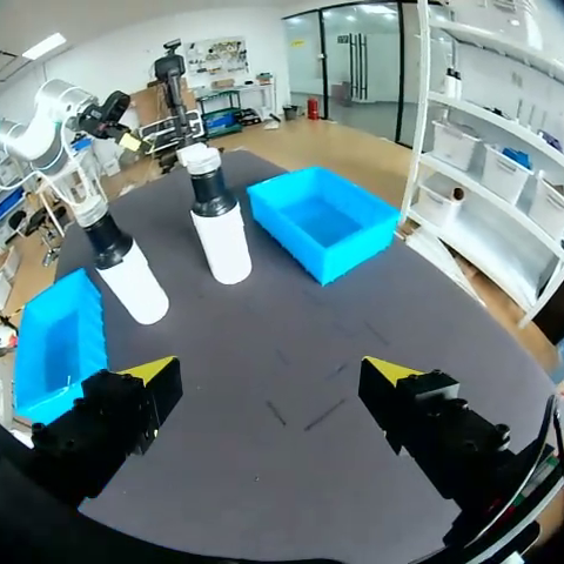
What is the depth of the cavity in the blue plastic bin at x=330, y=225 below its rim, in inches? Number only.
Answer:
2.6
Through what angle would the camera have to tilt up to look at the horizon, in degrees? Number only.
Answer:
49
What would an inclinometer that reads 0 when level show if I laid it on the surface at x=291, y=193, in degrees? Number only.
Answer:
81
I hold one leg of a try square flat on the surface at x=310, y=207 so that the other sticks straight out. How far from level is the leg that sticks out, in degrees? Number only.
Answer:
86
